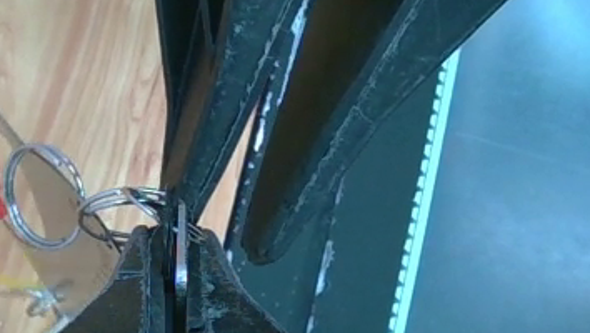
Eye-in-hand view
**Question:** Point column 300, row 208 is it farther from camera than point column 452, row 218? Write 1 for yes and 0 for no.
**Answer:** 0

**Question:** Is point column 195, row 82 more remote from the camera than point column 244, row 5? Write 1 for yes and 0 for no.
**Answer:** 1

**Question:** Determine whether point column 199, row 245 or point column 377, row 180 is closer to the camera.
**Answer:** Point column 199, row 245 is in front.

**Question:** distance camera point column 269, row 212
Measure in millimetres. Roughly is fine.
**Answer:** Depth: 155 millimetres.

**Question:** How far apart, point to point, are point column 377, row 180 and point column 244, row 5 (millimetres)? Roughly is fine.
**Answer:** It comes to 372 millimetres.

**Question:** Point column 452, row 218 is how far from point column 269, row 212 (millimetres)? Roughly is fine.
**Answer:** Just about 376 millimetres.

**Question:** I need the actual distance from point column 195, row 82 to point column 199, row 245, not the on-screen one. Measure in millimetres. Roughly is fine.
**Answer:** It's about 37 millimetres.

